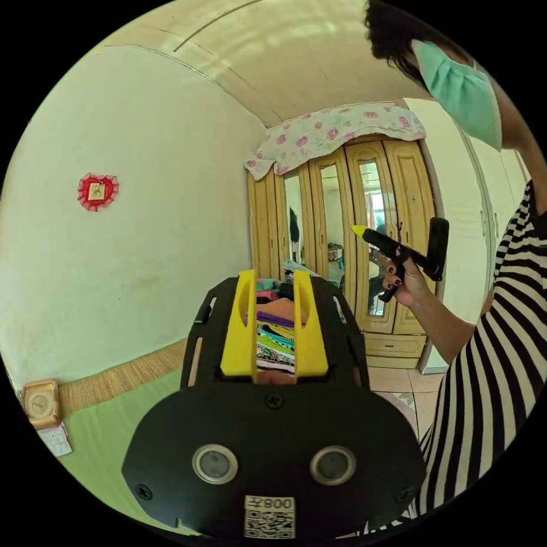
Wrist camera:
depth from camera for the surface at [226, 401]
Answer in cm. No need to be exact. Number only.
5
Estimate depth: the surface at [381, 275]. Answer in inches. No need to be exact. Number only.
47
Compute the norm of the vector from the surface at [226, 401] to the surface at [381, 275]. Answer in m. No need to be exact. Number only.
1.47
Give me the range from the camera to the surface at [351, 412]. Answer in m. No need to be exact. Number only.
0.04
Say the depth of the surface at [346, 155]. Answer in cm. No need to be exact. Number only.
110
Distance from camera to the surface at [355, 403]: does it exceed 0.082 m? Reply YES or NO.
NO.
